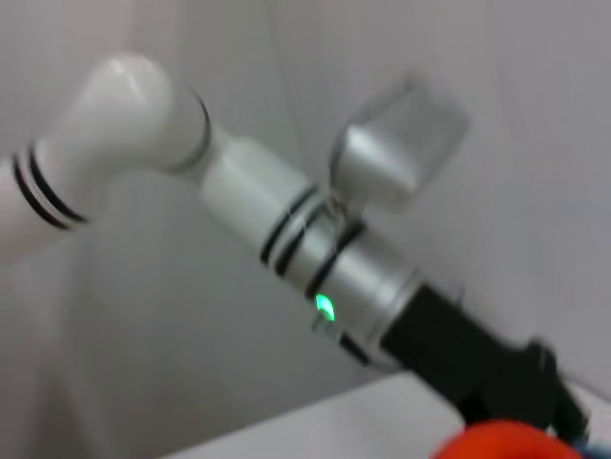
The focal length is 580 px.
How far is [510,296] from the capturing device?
75.4cm

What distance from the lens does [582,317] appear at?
2.141 ft

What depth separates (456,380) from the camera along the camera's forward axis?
1.266 ft

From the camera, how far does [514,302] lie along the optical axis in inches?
29.52

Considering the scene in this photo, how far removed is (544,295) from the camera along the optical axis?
69.5cm

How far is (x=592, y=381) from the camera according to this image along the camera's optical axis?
0.67 metres

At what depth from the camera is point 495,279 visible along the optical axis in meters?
0.77

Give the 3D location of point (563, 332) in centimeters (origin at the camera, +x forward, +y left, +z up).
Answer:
(68.8, -29.7, -12.0)

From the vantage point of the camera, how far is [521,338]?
0.76 m

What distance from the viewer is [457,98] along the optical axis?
701 millimetres
